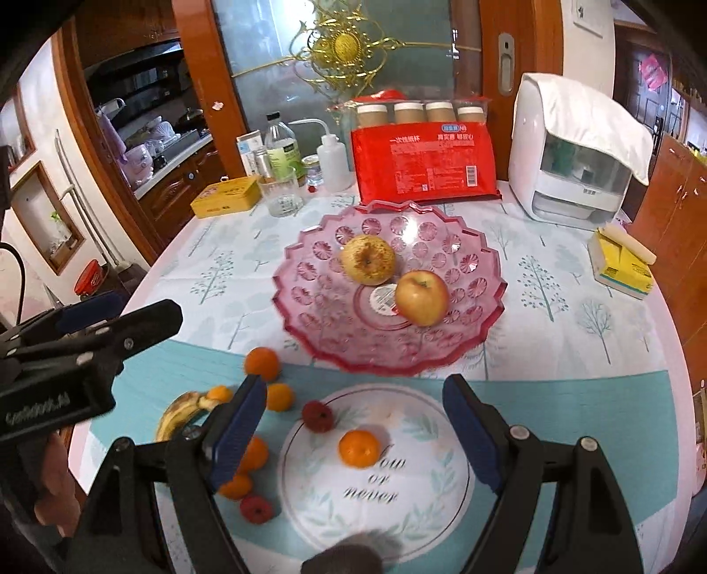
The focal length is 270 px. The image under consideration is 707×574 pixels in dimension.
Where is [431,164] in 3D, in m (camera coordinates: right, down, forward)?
(0.138, -0.250, 0.427)

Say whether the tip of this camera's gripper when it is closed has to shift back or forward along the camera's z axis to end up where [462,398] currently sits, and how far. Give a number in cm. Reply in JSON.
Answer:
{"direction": "back", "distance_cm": 3.7}

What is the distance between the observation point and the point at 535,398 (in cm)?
24.8

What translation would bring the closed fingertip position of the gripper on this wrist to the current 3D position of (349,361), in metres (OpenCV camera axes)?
(-0.006, 0.016, 0.110)

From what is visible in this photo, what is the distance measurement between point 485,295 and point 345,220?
226mm

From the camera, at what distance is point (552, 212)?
1.329 ft

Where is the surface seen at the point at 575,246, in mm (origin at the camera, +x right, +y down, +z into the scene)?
(425, -110, 380)

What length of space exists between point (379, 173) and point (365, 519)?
50.1 centimetres

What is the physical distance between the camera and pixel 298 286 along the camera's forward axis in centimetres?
33.1

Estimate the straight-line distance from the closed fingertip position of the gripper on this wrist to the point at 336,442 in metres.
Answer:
0.169

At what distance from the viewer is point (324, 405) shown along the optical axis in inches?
10.30

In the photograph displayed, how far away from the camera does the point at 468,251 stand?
334mm

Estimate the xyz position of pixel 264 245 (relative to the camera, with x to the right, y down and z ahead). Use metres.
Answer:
(-0.168, -0.108, 0.475)

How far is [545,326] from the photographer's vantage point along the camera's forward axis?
301mm

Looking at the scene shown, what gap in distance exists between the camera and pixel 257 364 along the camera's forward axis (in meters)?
0.286

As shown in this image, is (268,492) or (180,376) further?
(180,376)

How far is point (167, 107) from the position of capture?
1.288 metres

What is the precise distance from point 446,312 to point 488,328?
62mm

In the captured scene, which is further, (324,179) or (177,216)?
(177,216)

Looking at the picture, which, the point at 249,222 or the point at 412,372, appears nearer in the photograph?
the point at 412,372

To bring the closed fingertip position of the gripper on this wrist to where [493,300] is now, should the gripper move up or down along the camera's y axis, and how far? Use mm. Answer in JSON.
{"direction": "up", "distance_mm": 40}

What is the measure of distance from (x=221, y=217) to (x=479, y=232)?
1.867 ft

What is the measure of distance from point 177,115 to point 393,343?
2333mm

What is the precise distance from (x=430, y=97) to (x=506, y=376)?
595 millimetres

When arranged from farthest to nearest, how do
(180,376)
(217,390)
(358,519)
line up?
(180,376) → (217,390) → (358,519)

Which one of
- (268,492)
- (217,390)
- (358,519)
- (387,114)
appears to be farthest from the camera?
(387,114)

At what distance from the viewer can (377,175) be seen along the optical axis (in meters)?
0.440
